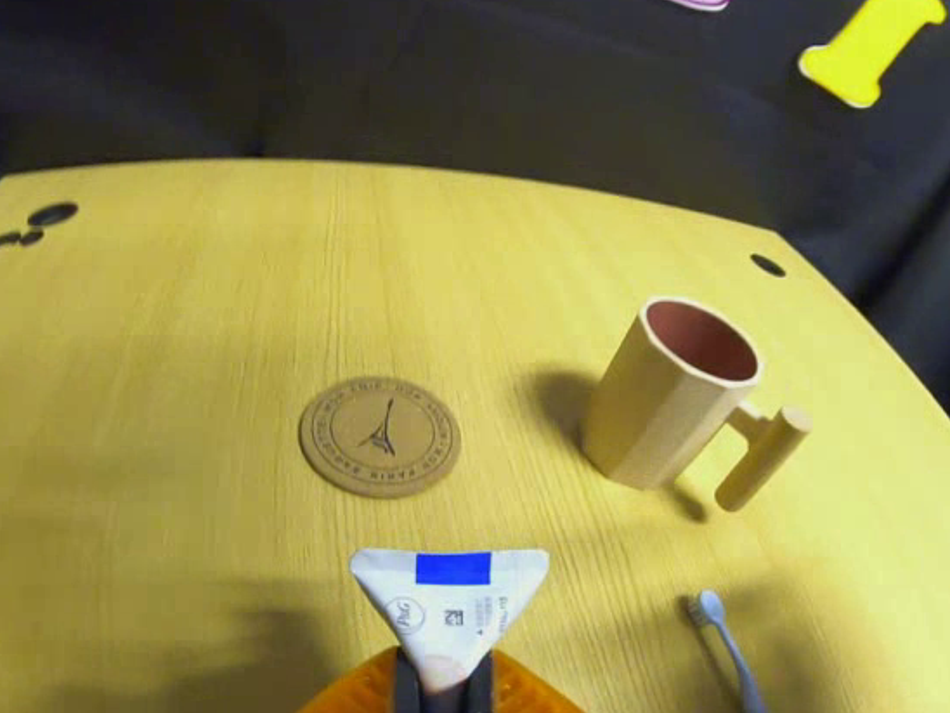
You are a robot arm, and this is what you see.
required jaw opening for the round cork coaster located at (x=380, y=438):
9 cm.
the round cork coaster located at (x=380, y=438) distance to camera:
31 cm.
